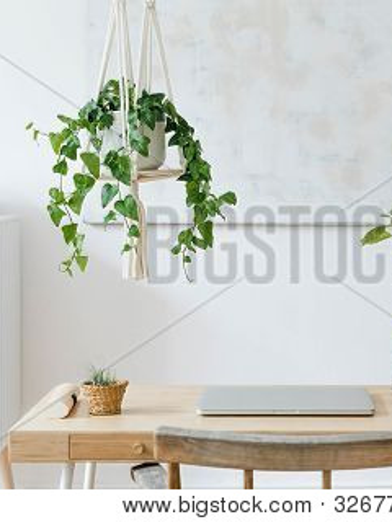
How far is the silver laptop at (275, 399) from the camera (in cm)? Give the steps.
Edges: (198, 400), (372, 400)
Physical size ≈ 38.3 cm
Size in pixels = 372 - 198 = 174 px
Focal length ≈ 1070 px
Depth = focal length * physical size / size in pixels = 1070 * 38.3 / 174 = 235.5 cm
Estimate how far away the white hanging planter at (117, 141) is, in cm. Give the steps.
Edges: (101, 147), (166, 146)
Physical size ≈ 13.4 cm
Size in pixels = sqrt((166 - 101)^2 + (147 - 146)^2) = 65 px
Depth = focal length * physical size / size in pixels = 1070 * 13.4 / 65 = 220.6 cm
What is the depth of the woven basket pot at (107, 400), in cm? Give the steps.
Edges: (80, 389), (127, 389)
Physical size ≈ 9.8 cm
Size in pixels = 127 - 80 = 47 px
Depth = focal length * physical size / size in pixels = 1070 * 9.8 / 47 = 223.1 cm
